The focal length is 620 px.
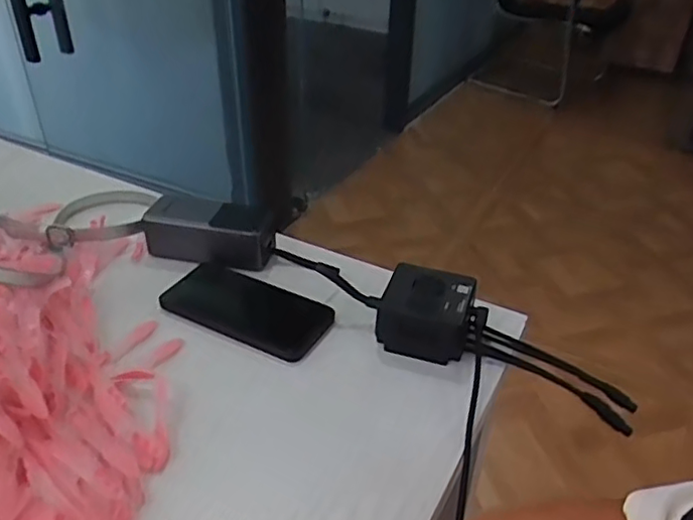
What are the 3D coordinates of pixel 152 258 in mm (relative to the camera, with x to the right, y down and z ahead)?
(-206, -1, 675)

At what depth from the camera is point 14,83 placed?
225.3cm

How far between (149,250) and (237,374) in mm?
214

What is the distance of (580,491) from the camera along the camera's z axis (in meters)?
1.47

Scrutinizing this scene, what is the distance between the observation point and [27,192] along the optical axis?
833 mm

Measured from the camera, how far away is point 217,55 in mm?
1697

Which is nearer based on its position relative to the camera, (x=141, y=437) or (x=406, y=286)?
(x=141, y=437)

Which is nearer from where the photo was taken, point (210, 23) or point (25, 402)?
point (25, 402)

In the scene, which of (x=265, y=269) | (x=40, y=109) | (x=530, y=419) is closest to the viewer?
(x=265, y=269)

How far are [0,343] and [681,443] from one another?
5.223 feet

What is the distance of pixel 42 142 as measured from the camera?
2.37 m

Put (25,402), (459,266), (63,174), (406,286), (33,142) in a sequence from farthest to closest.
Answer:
(33,142), (459,266), (63,174), (406,286), (25,402)

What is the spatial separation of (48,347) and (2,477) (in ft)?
0.42

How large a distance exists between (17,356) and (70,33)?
182.5cm

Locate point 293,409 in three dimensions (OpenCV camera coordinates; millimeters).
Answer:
(-43, 123, 516)

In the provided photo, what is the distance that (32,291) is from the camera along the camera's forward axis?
56.0 centimetres

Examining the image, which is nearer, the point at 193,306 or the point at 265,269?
the point at 193,306

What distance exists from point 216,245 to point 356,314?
172mm

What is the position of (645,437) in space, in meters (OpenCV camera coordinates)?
(0.755, 0.450, 1.549)

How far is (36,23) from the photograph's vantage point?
1.93 m

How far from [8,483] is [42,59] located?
1.91 m

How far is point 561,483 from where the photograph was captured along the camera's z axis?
147.1 cm

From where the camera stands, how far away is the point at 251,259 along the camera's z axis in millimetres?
658
